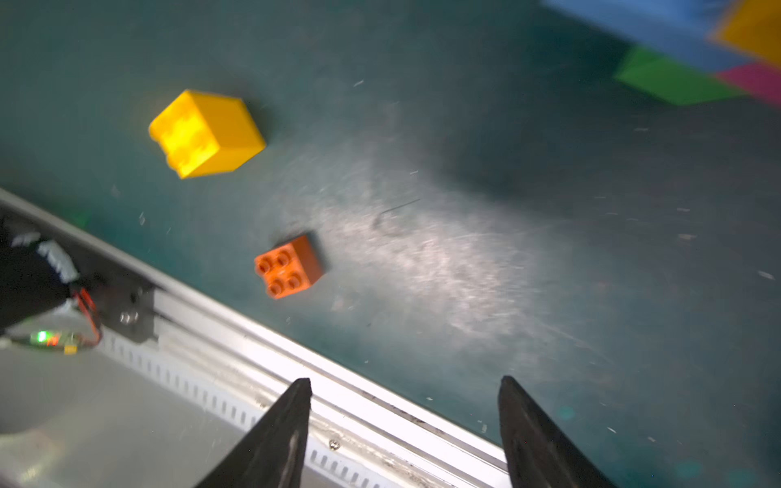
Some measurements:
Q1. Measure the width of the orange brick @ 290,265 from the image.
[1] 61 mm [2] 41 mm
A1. 2

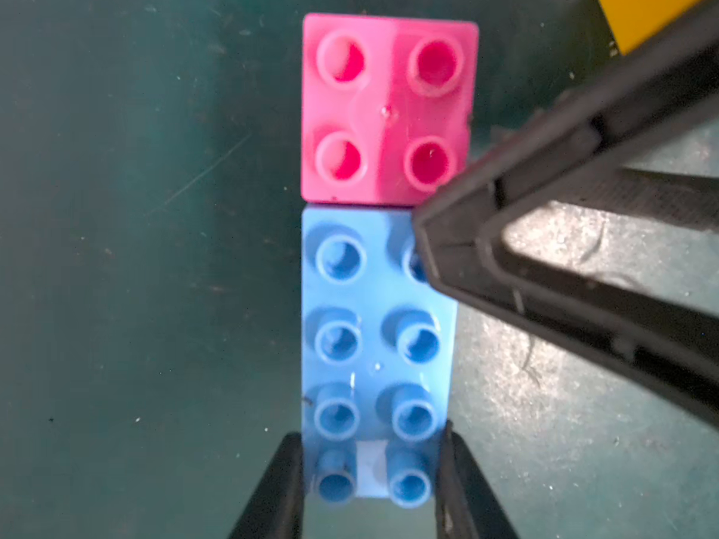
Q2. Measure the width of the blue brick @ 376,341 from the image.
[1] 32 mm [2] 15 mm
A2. 1

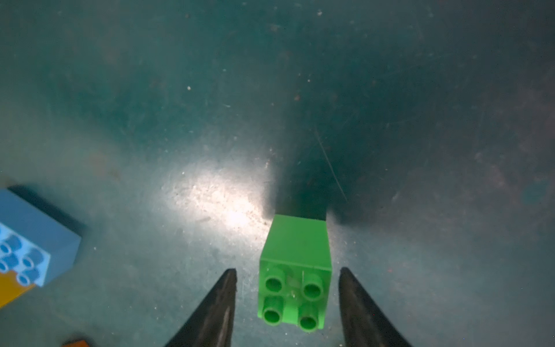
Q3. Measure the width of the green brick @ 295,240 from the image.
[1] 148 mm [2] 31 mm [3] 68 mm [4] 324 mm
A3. 2

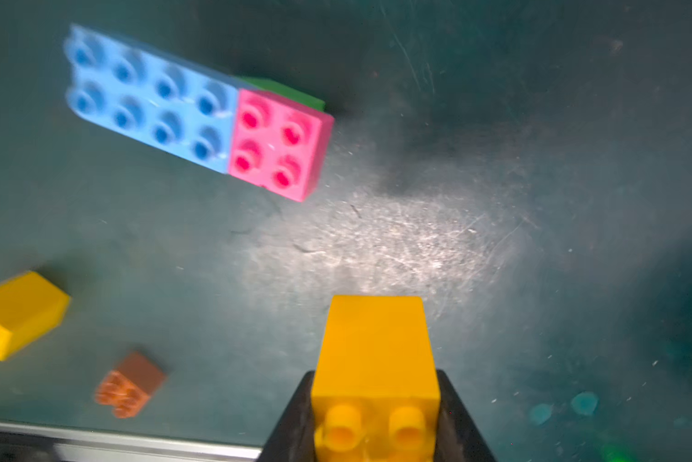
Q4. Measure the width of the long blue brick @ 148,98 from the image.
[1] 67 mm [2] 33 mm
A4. 2

